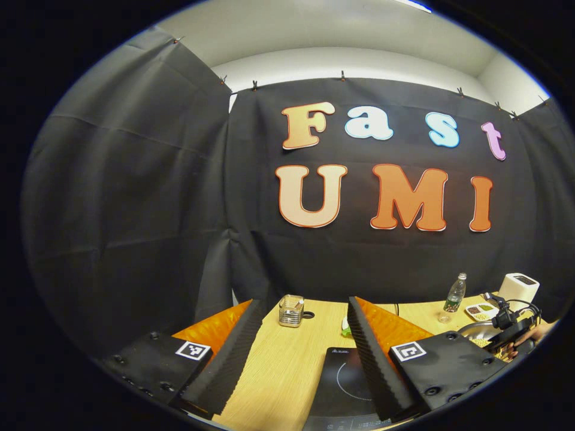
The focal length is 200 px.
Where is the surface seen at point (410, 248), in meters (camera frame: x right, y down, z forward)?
(0.513, 0.161, 0.674)

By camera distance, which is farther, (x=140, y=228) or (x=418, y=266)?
(x=418, y=266)

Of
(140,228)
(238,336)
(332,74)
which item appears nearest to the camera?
(238,336)

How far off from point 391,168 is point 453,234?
436 millimetres

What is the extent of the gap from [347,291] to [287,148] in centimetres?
81.1

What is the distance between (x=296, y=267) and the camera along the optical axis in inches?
34.28

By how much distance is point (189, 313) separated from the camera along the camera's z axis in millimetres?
568

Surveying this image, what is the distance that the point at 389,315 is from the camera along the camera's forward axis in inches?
3.84

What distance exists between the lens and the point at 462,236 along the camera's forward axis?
570 mm

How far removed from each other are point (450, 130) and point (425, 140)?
0.182 meters

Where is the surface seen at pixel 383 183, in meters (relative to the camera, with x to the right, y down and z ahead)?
(0.397, -0.153, 0.714)

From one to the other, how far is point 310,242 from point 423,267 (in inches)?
20.79

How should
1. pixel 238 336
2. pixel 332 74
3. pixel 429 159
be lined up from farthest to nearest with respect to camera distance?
pixel 332 74
pixel 429 159
pixel 238 336

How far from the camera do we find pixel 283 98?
863 millimetres

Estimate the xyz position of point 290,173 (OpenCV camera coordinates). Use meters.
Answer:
(0.010, -0.219, 0.857)

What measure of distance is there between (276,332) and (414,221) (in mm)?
715

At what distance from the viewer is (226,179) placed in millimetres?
858

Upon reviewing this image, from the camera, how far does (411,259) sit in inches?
26.38

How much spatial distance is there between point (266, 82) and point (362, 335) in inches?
56.65

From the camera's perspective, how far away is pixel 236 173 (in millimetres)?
868

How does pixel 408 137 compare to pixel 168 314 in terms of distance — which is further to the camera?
pixel 408 137

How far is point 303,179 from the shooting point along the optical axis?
33.04 inches

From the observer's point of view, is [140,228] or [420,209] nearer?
[140,228]
